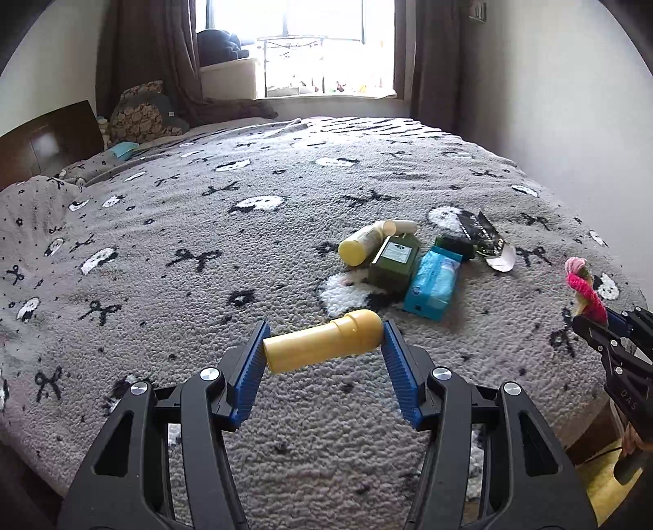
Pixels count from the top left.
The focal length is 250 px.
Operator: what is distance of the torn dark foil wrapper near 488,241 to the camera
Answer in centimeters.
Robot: 30.6 centimeters, roughly.
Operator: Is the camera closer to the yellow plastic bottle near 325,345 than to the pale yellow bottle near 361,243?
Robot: yes
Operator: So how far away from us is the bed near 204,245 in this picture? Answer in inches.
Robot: It's roughly 12.5 inches from the lens.
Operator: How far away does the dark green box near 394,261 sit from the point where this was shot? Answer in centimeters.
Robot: About 24.3 centimeters.
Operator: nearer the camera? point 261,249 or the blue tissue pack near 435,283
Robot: The blue tissue pack near 435,283, I think.
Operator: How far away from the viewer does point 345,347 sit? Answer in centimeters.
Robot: Approximately 10.4 centimeters.
